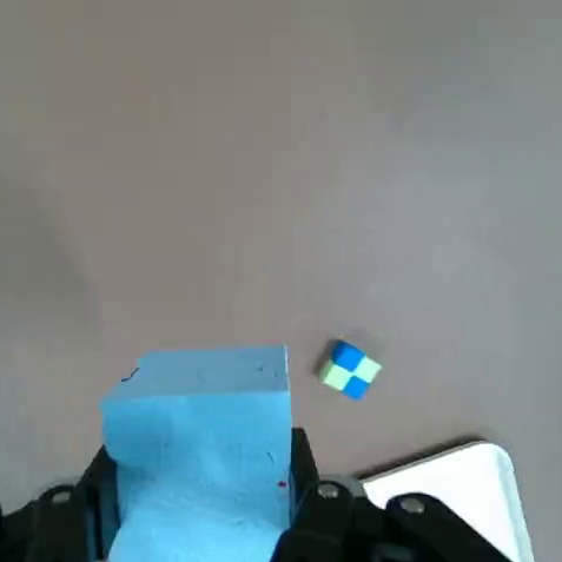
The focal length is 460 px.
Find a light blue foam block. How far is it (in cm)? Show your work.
Pixel: (199, 424)
Opposite edges: (118, 463), (290, 453)
Apparent size = √((290 - 118)² + (463 - 453)²) = 172 px
Physical size ≈ 5.0 cm
Depth = focal length · physical size / apparent size = 460 · 5.0 / 172 = 13.4 cm
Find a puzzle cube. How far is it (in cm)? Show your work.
Pixel: (348, 371)
Opposite edges: (329, 359), (370, 383)
Apparent size = √((370 - 329)² + (383 - 359)²) = 48 px
Physical size ≈ 4.5 cm
Depth = focal length · physical size / apparent size = 460 · 4.5 / 48 = 43.1 cm
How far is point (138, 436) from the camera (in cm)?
12.7
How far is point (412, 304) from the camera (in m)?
0.429
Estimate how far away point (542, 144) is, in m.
0.407
